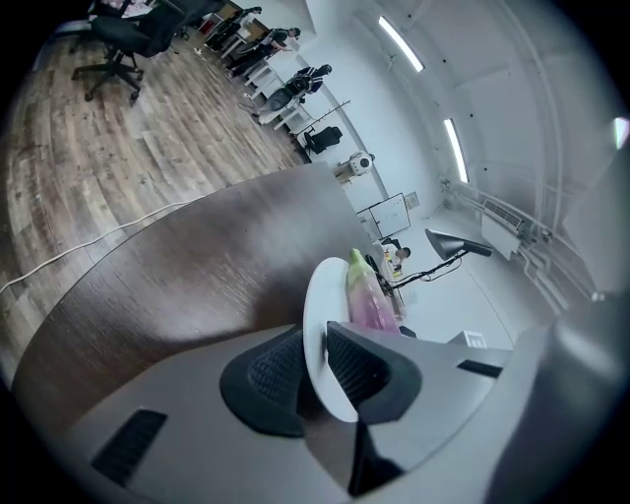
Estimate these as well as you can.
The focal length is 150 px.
Prompt: What's the spatial distance between the surface at <208, 173> and the eggplant located at <366, 296>? Answer in a sentence.
Response: They're about 1.3 m apart.

Prompt: How far does the surface at <441, 184> lie from the point of view of this shot? Answer in a sentence.
Response: The depth is 3.2 m.

Prompt: How far off is the surface at <444, 300> from whoever took this picture? Answer in a sentence.
Response: It's roughly 2.1 m from the lens.

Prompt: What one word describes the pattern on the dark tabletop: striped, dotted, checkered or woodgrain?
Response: Woodgrain

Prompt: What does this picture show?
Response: A fisheye view from a gripper holding the edge of a white plate next to a pink and green vegetable-like item on a dark table, with people and desks in the room behind.

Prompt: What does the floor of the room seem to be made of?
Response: Wooden planks

Prompt: Estimate the distance from the camera to the surface at <358, 195>. Tell me briefly.
Response: About 3.8 m from the camera.

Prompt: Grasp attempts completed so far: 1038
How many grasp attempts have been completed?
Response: 1038 grasp attempts

